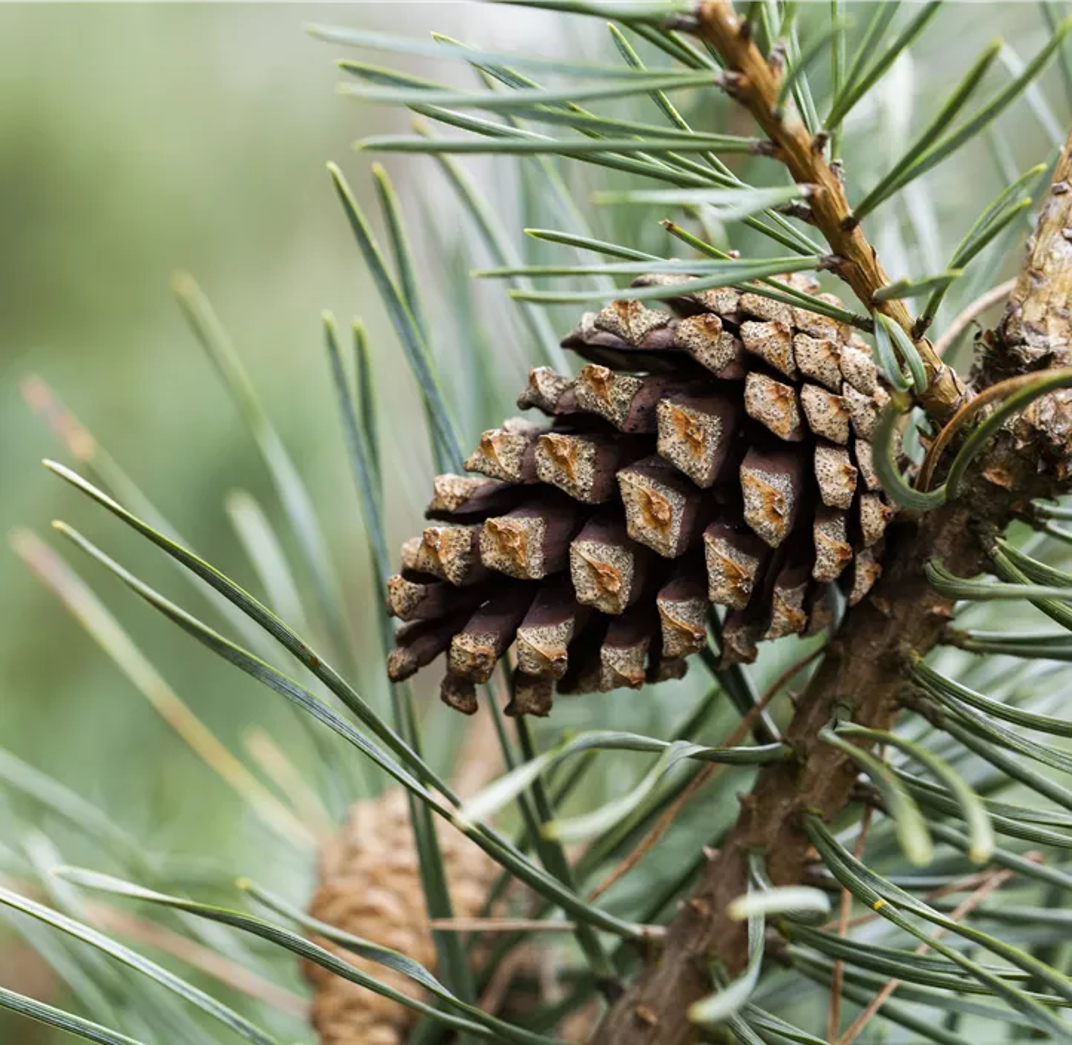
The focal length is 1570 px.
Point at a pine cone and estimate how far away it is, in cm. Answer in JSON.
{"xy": [655, 502], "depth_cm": 13.5}
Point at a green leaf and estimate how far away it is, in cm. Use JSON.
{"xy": [377, 757], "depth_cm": 13.5}
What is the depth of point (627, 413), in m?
0.137
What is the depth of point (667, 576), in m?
0.143
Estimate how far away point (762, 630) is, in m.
0.142
